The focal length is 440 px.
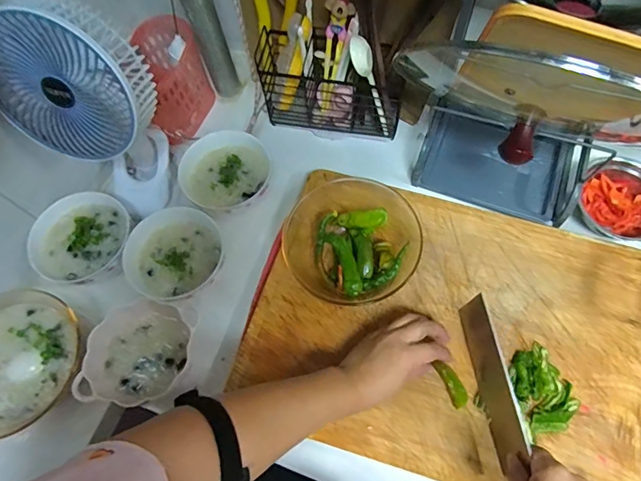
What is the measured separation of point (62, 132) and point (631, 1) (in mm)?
638

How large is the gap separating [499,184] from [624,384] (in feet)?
1.03

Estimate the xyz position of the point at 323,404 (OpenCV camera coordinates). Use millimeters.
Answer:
(4, 162, 433)

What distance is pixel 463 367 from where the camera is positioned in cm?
52.5

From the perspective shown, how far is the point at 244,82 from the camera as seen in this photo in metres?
0.76

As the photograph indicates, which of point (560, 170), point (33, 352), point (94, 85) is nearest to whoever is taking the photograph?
point (94, 85)

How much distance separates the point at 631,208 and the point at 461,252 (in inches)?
10.32

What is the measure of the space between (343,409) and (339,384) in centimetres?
2.5

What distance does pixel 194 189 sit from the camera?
65.6 centimetres

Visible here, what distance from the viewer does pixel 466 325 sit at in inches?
20.37

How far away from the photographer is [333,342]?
1.822 ft

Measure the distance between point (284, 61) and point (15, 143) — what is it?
352 millimetres

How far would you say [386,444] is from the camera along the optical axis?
0.50m

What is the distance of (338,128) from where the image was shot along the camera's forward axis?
0.69m

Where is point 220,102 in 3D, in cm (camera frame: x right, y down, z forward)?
(-16.8, -23.2, 75.7)

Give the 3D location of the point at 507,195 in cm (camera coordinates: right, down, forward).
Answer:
(28.6, -6.9, 65.0)

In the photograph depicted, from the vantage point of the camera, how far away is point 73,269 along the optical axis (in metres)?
0.59

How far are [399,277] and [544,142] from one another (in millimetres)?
372

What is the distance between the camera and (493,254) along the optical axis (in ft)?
1.91

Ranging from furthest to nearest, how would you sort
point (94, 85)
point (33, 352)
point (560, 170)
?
point (560, 170) > point (33, 352) > point (94, 85)

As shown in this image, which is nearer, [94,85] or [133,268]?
[94,85]

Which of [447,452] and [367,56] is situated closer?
[447,452]
